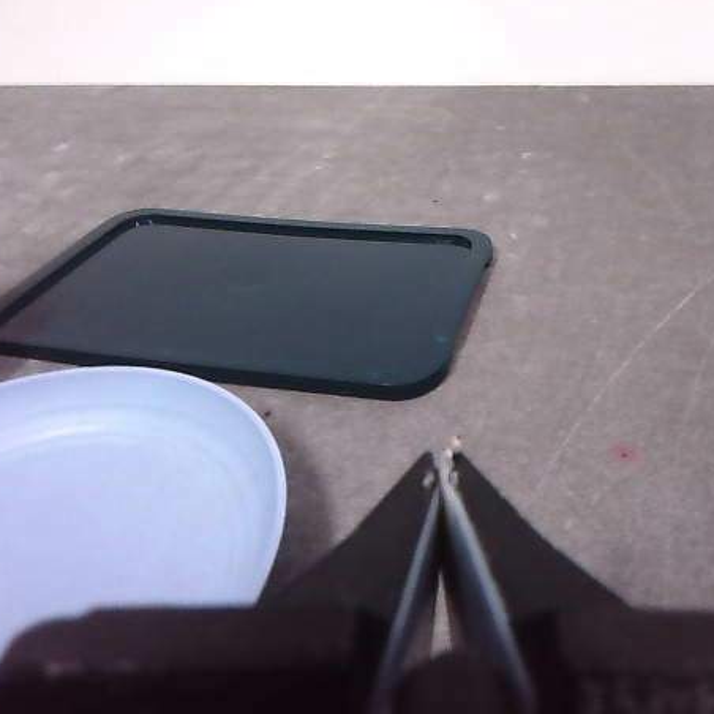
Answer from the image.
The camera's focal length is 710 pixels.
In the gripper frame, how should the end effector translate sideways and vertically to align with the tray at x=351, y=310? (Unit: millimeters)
50 to the left / 56 down

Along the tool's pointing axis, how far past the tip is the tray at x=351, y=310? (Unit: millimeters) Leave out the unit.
259

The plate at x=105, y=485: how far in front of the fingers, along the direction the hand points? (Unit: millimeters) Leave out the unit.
150

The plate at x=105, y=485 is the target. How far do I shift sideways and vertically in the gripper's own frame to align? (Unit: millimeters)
140 to the left / 95 down

